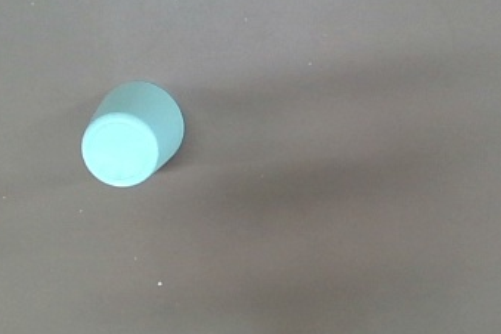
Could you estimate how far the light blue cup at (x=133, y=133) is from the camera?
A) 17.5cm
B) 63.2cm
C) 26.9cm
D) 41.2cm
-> D
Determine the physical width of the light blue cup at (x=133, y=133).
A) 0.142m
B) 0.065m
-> B
